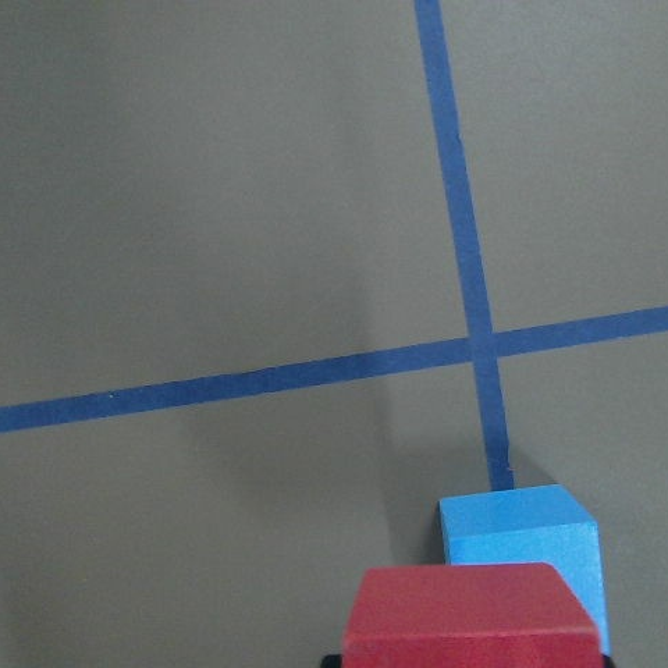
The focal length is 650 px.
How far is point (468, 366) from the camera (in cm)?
26.0
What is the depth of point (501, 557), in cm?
21.0
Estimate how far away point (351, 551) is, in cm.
26.1
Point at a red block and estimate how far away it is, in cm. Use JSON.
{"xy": [505, 615], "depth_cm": 13.7}
